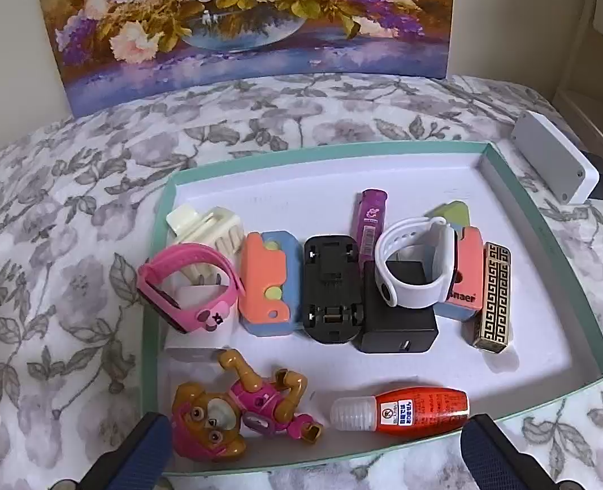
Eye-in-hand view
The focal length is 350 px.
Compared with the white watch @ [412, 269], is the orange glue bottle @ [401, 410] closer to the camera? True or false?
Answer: True.
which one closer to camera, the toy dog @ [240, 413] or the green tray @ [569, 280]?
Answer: toy dog
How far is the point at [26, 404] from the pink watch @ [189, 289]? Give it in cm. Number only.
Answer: 17.5
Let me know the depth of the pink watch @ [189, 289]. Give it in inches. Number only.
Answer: 8.1
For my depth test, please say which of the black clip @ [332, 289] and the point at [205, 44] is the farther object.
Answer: point at [205, 44]
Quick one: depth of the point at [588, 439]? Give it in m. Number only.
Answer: 0.146
